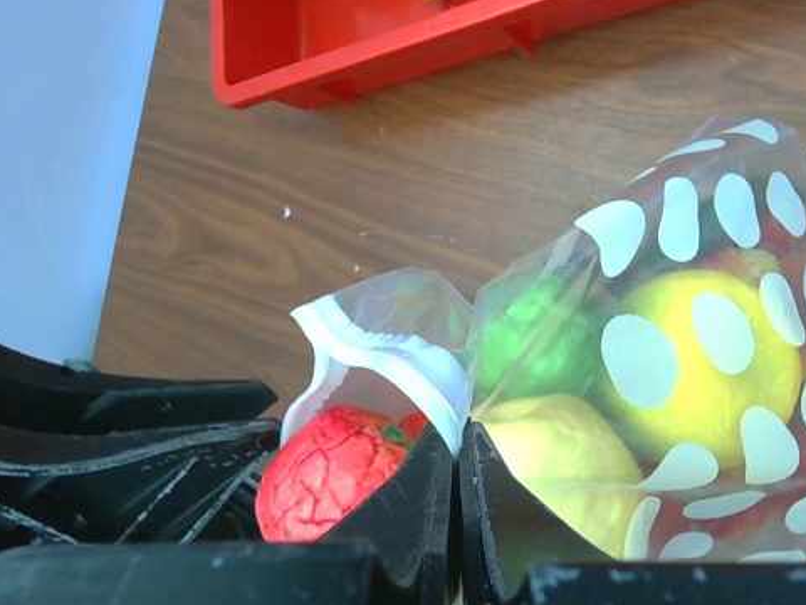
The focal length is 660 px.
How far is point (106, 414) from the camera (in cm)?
26.7
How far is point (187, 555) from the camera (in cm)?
3.3
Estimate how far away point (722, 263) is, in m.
0.232
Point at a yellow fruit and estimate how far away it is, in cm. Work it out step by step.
Pixel: (706, 355)
Edges: (640, 287), (740, 437)
Size in the image = √((740 - 640)² + (437 - 287)²) = 180 px
Actual size ≈ 5.8 cm
Depth = focal length · actual size / size in the image = 660 · 5.8 / 180 = 21.3 cm
